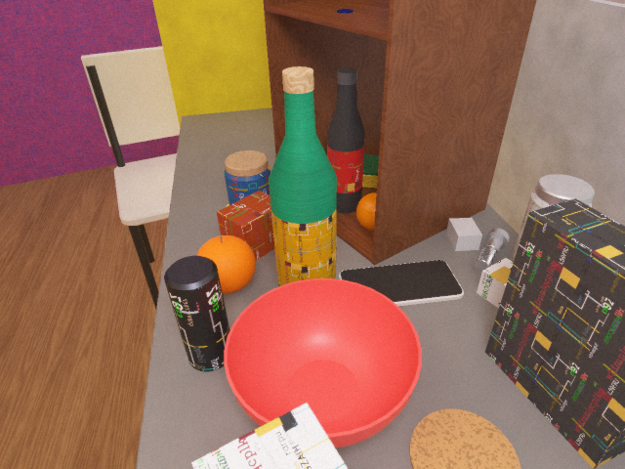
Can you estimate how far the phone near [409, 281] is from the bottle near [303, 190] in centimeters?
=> roughly 23.7 cm
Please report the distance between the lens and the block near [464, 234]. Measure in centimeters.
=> roughly 65.4 cm
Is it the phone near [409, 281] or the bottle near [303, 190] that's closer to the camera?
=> the bottle
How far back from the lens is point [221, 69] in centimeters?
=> roughly 112.1 cm
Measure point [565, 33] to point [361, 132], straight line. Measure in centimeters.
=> roughly 39.3 cm
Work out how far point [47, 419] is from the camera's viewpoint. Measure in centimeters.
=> roughly 129.1 cm
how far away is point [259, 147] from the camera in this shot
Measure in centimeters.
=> roughly 99.5 cm
